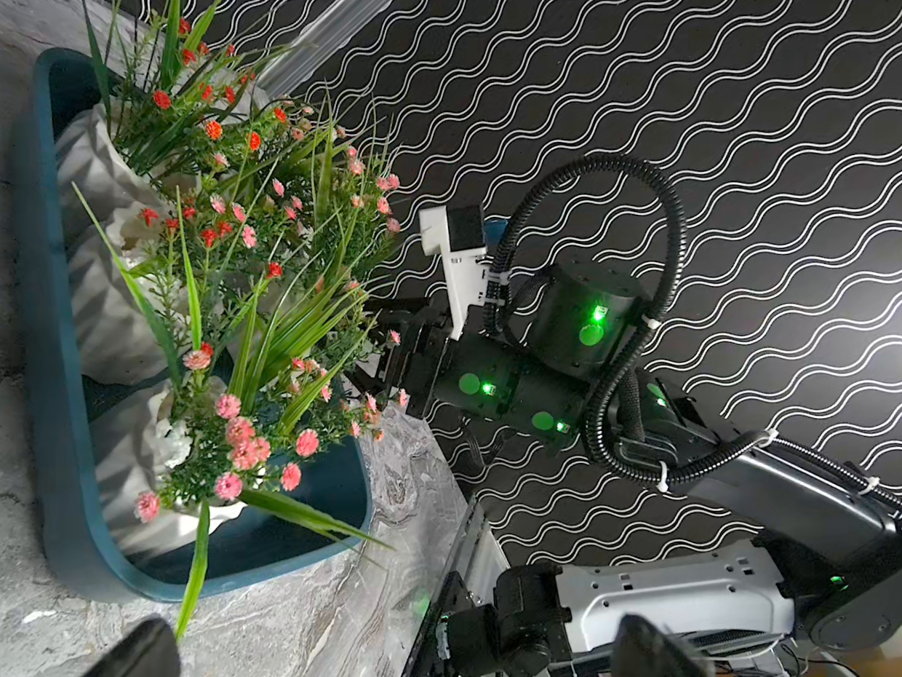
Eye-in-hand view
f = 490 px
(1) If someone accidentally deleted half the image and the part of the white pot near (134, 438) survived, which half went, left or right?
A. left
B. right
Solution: B.
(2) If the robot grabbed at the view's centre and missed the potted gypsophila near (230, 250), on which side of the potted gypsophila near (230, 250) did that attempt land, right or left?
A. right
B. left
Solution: A.
